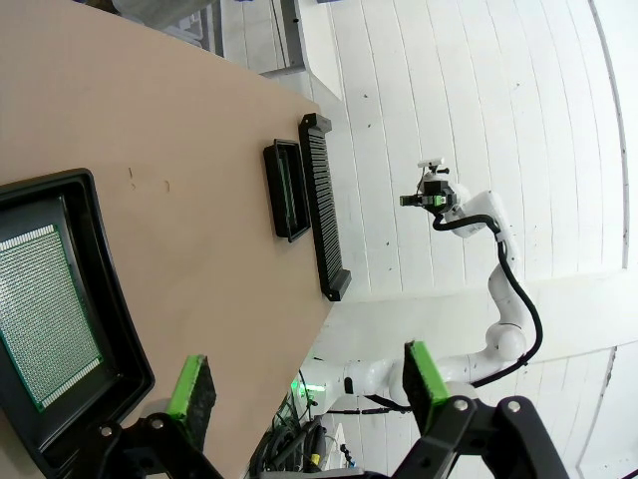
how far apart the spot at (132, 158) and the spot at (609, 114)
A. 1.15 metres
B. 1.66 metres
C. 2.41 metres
C
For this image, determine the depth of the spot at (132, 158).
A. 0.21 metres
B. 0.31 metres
B
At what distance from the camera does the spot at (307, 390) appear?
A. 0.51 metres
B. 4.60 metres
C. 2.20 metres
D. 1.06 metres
D
